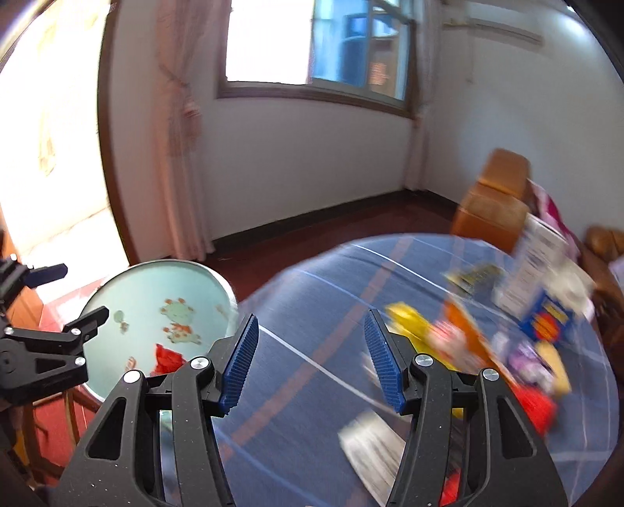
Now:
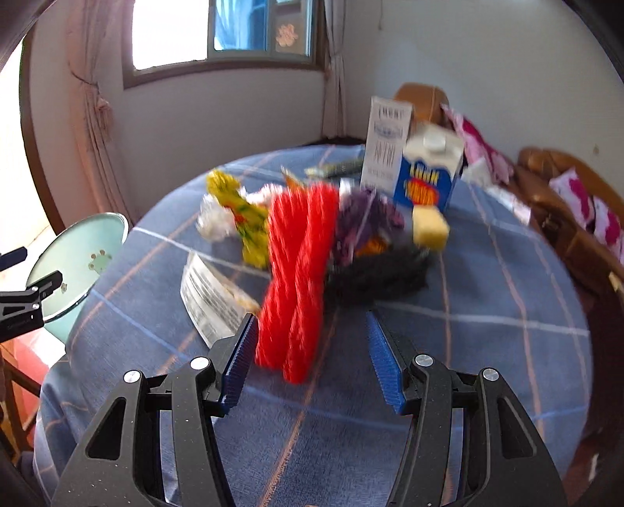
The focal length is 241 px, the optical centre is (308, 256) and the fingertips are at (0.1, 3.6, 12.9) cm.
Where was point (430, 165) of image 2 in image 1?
[565, 306]
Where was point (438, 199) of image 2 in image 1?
[558, 336]
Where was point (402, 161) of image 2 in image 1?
[542, 294]
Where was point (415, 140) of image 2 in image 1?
[558, 277]
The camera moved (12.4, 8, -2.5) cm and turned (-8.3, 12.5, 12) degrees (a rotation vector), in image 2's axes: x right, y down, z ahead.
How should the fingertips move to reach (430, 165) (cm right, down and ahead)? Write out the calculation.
In image 1: (565, 306)
Lens distortion: too large to triangulate
Depth by eye ~ 24.7 cm
Right of the camera ~ 14.6 cm
Down from the camera ~ -10.8 cm
Offset = (right, down, depth) - fingertips = (14.6, -10.8, 24.7) - (0.1, 3.6, 12.9) = (14.5, -14.4, 11.8) cm
Between the fingers? no
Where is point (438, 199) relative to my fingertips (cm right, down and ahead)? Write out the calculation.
In image 1: (558, 336)
Lens distortion: too large to triangulate
Depth by eye ~ 26.2 cm
Right of the camera ~ 16.2 cm
Down from the camera ~ -7.0 cm
Offset = (right, down, depth) - fingertips = (16.2, -7.0, 26.2) - (0.1, 3.6, 12.9) = (16.1, -10.6, 13.3) cm
Between the fingers? no
